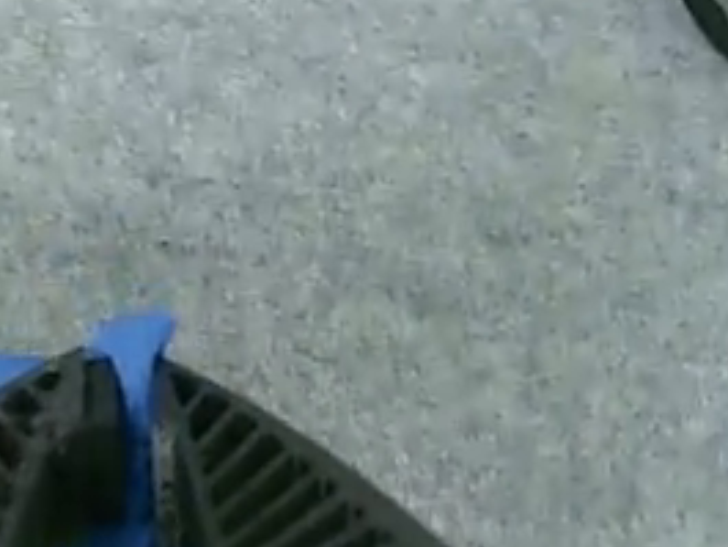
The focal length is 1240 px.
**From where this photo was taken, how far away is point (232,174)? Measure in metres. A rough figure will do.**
0.32m

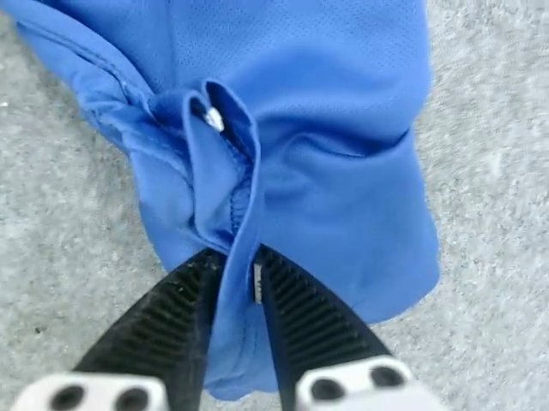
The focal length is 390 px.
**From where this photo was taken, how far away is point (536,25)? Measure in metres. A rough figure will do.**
0.18m

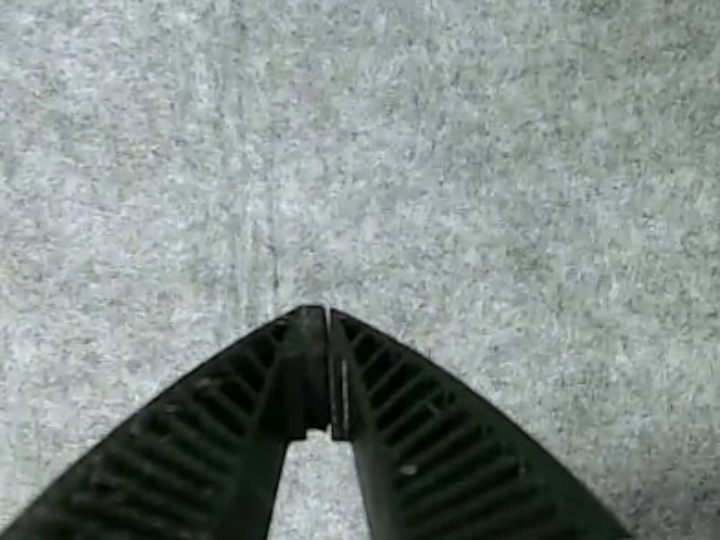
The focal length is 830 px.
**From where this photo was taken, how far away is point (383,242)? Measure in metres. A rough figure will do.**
0.22m

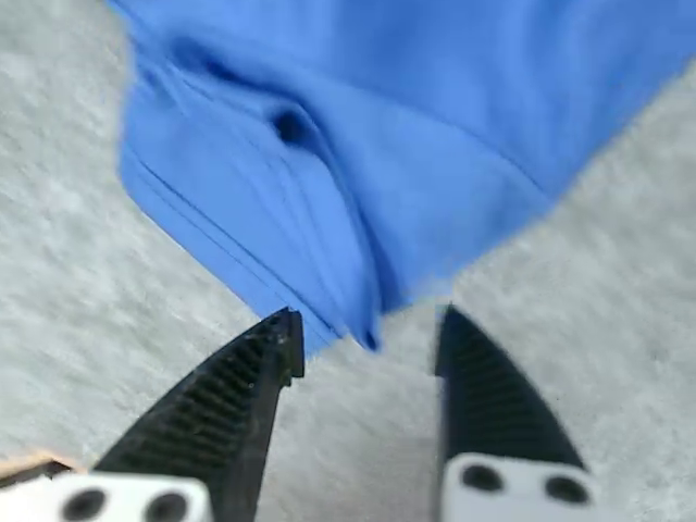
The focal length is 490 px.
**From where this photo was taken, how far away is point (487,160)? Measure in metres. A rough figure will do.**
0.16m

